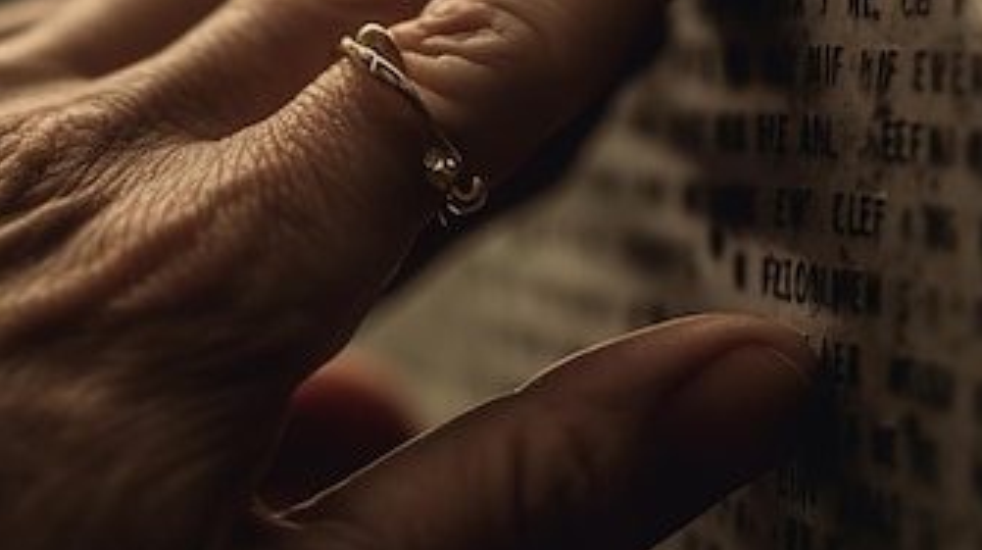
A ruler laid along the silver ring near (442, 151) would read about 0.8 in.
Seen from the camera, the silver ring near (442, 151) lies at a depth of 10.3 in.
